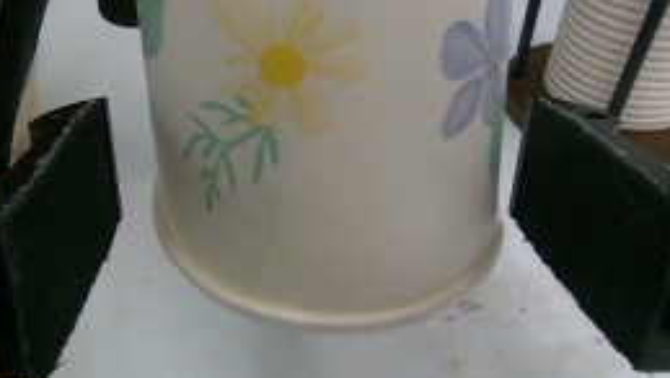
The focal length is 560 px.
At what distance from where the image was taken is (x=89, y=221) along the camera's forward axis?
93mm

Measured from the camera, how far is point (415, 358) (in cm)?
21.2

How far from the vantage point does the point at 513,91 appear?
0.321 m

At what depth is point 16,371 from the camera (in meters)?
0.072

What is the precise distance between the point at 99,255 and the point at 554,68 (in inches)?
10.95

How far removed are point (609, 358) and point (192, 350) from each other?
15.1 cm

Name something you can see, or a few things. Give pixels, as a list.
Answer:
- flowered cup (332, 73)

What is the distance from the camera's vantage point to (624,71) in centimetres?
26.4

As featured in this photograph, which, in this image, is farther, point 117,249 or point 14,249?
point 117,249

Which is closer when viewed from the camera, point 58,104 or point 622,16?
point 622,16

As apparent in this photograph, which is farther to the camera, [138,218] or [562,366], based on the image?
[138,218]

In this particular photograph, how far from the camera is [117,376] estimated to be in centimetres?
20.1

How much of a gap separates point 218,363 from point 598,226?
0.497 ft

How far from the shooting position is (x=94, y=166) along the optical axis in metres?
0.096

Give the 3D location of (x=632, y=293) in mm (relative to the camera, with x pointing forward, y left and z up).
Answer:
(88, -43, -15)

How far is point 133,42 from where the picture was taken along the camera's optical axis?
14.70 inches

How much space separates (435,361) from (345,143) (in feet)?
0.469

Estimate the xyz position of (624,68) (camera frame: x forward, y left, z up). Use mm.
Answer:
(263, -128, 54)
